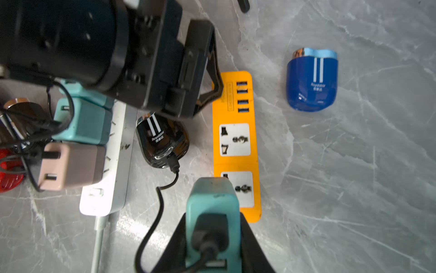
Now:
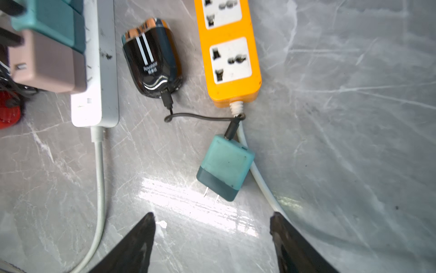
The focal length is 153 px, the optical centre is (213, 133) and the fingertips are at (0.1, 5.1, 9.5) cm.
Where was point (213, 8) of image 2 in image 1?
[227, 139]
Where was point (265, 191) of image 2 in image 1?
out of view
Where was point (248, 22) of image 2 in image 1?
[255, 159]
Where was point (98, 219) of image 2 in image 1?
out of view
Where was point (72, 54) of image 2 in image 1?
[96, 153]
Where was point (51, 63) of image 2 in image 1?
[78, 169]
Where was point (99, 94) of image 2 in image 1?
[112, 186]
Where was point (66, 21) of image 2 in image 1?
[98, 124]
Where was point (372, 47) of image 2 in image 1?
[350, 187]
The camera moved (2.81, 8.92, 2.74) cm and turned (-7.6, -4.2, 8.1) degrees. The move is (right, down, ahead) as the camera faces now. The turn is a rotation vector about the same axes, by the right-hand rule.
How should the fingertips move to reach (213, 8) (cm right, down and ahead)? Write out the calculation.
In image 1: (227, 139)
Lens distortion: small, but non-square pixels can throw off triangulation
Depth by eye: about 14.3 cm
Right of the camera: about 0.0 cm
Down from the camera: about -10.9 cm
From the fingertips = (right, down, depth) - fingertips = (0.0, -10.9, 14.3) - (0.1, 5.1, 9.5) = (-0.1, -16.0, 4.8) cm
Between the fingers? no
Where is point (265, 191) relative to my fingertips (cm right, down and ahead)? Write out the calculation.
In image 1: out of view, so can't triangulate
Depth by eye: about 15.3 cm
Right of the camera: about 5.3 cm
Down from the camera: about 5.4 cm
From the fingertips = (right, down, depth) - fingertips = (5.3, 5.4, 15.3) - (0.1, 5.1, 9.5) = (5.2, 0.3, 5.8) cm
Between the fingers? no
